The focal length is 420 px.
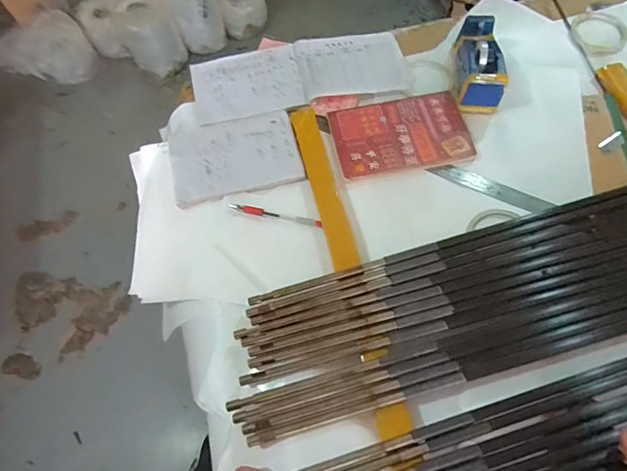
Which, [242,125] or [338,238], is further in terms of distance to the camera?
[242,125]

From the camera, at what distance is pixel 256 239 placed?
0.59 metres

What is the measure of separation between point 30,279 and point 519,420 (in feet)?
5.51

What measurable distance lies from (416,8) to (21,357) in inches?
92.00

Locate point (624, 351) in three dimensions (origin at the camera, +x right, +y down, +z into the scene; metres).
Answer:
(0.358, 0.134, 0.488)

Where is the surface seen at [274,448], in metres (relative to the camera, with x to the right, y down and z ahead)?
(-0.044, 0.240, 0.476)

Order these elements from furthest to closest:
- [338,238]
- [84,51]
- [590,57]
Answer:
1. [84,51]
2. [590,57]
3. [338,238]

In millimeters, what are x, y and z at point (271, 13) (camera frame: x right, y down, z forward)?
(-249, -1321, 2524)

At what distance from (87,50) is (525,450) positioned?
2384 millimetres

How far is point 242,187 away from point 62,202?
1.58 meters

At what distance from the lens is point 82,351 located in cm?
149.3

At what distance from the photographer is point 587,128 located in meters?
0.65

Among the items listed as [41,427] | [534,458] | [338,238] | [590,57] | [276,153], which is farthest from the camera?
[41,427]

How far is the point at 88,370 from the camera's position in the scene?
1463 mm

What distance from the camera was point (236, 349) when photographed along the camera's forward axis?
522mm

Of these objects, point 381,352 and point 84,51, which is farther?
point 84,51

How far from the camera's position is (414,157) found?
2.076ft

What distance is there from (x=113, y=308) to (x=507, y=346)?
142.9cm

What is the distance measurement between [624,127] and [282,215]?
532 millimetres

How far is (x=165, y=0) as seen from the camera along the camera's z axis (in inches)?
80.15

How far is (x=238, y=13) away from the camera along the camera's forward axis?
2069 mm

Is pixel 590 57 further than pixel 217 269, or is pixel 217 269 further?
pixel 590 57

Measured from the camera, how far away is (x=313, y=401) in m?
0.47
